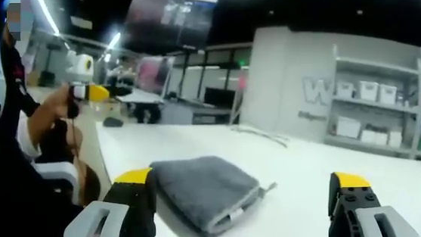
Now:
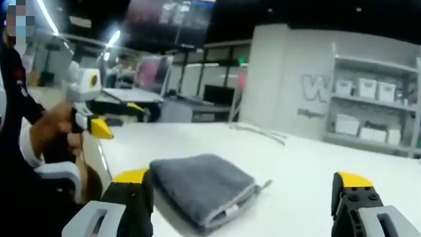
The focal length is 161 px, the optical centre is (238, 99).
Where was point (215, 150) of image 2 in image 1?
[217, 152]
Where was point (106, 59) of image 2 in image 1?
[106, 60]
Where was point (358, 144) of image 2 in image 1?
[359, 146]
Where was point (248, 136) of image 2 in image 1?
[249, 139]
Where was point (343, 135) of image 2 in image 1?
[344, 138]
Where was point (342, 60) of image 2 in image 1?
[343, 62]
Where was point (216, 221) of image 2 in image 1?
[220, 226]
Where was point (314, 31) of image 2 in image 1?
[315, 33]
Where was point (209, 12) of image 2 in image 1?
[211, 13]
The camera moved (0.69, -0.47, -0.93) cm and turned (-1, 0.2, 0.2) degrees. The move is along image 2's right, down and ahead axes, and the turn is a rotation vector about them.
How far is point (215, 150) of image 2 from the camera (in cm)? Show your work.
Same point in image 1: (217, 152)
Lens distortion: small
With the camera's turn undone = (217, 152) rotated by (1, -0.2, -0.2) degrees = (217, 149)
Disparity in x = 217 - 215 = 2 px, too small to triangulate
Depth by eye ≈ 60.3 cm
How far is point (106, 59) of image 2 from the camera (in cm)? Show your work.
Same point in image 1: (106, 60)
Lens distortion: too large to triangulate
Depth by eye ≈ 429.8 cm
